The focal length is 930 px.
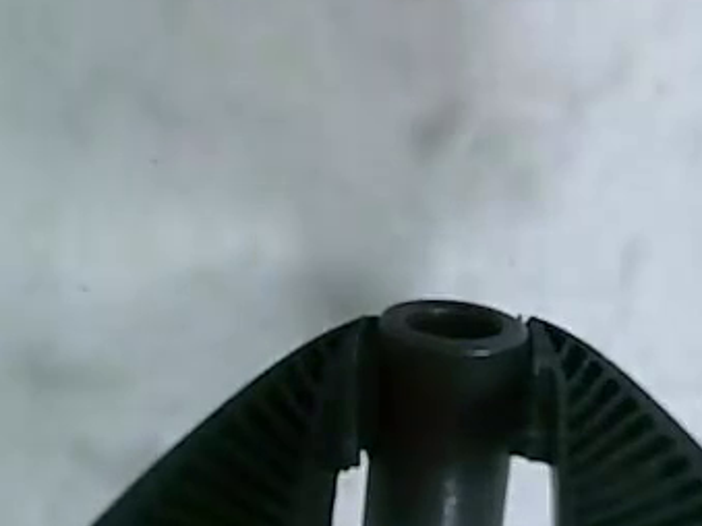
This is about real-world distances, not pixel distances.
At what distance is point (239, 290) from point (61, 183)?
3.1cm

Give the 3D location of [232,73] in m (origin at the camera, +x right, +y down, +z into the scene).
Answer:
(-0.018, -0.029, 0.143)

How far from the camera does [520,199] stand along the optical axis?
0.145 metres

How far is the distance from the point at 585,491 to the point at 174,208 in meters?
0.081

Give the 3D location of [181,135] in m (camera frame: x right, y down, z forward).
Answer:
(-0.026, -0.019, 0.147)

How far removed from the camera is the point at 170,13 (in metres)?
0.142

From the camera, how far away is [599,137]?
0.142m

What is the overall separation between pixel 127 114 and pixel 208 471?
0.064 m

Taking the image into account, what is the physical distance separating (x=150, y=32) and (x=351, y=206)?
39 millimetres

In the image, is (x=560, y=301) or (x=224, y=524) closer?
(x=224, y=524)

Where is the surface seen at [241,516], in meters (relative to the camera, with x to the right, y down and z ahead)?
(-0.011, 0.025, 0.097)

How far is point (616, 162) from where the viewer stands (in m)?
0.143

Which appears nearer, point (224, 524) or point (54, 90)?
point (224, 524)

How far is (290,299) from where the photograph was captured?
0.499ft

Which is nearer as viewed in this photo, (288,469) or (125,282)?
(288,469)

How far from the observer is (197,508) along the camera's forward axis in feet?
0.323

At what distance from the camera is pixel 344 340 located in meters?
0.126

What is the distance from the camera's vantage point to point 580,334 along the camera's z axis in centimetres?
15.0

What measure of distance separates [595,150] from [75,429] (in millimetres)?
95

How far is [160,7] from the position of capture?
142 mm

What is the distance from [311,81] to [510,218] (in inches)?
1.47
